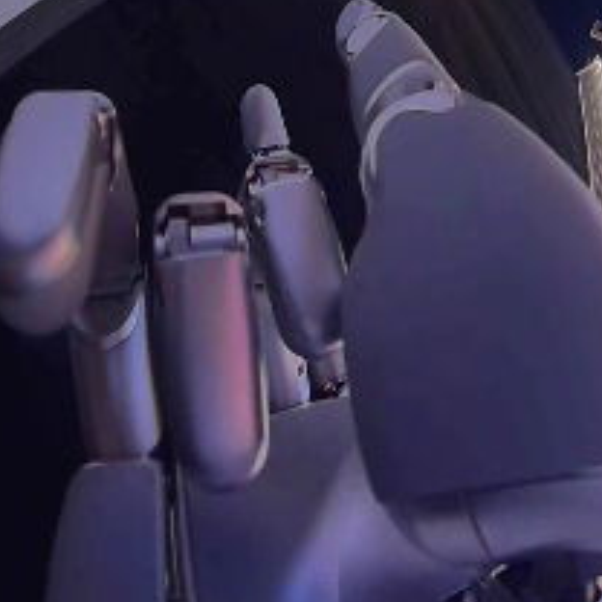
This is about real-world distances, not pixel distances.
The Euclidean distance from pixel <505, 24> to pixel <551, 65> measures 0.77m.
Along the camera's viewing axis, pixel <473, 47> is 1.20m out.
Out of pixel <551, 65> and pixel <50, 10>, the one further from the camera is pixel <551, 65>.
